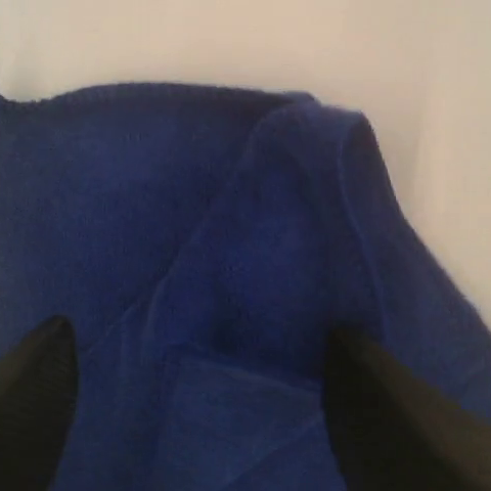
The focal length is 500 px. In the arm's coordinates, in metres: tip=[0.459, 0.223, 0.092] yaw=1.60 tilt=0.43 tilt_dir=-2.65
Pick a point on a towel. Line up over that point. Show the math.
Towel: at (180, 226)
Where the gripper would land: (227, 318)
Gap right in the image ≈ -0.021 m
Gap up in the image ≈ 0.033 m
Image right, in the arm's axes = (cos(yaw), sin(yaw)) = (cos(1.60), sin(1.60)) = (-0.029, 1.000)
Image up, in the arm's axes = (-sin(yaw), cos(yaw)) = (-1.000, -0.029)
Move = gap right × image right + gap up × image up = -0.021 × (-0.029, 1.000) + 0.033 × (-1.000, -0.029) = (-0.032, -0.022) m
New position = tip + move = (0.459, 0.223) + (-0.032, -0.022) = (0.427, 0.201) m
Length of the move = √((-0.032)² + (-0.022)²) = 0.039 m
Already lined up (within 0.02 m)? 0.039 ≥ 0.02, so no
